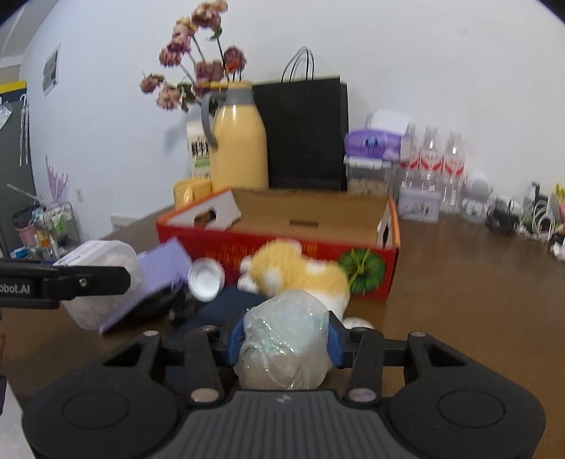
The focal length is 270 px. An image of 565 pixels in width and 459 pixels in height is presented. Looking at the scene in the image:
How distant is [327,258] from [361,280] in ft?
0.15

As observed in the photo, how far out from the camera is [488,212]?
56.1cm

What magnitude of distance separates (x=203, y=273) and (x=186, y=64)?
0.88 metres

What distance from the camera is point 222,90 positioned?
55.1 cm

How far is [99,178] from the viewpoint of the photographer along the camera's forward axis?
3.981 feet

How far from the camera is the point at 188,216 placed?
0.43 m

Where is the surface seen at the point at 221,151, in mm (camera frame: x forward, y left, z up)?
(573, 137, 175)

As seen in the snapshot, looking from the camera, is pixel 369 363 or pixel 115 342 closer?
pixel 369 363

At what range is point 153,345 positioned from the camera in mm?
75

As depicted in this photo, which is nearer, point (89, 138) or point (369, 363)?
point (369, 363)

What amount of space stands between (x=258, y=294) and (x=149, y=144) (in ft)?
3.28

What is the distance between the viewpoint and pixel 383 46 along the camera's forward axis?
56.4 cm

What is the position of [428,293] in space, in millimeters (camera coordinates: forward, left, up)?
(296, -186, -78)

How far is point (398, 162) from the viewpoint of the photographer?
534mm

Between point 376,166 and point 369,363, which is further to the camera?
point 376,166

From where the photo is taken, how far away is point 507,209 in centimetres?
50.2
